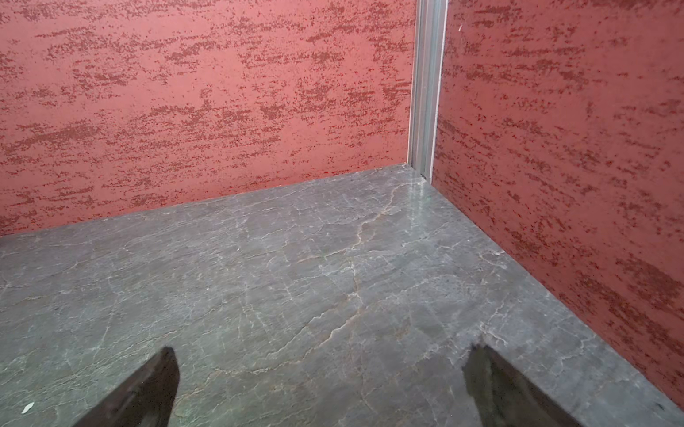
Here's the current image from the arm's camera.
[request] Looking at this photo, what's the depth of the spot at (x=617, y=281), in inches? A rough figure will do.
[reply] 11 in
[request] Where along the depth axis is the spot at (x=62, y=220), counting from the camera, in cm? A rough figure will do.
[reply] 43 cm
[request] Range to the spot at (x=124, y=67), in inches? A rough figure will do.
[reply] 14 in
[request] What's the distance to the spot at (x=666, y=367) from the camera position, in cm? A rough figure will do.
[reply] 25 cm
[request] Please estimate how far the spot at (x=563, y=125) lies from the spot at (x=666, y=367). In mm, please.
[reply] 195 mm
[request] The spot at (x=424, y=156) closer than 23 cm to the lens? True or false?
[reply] false
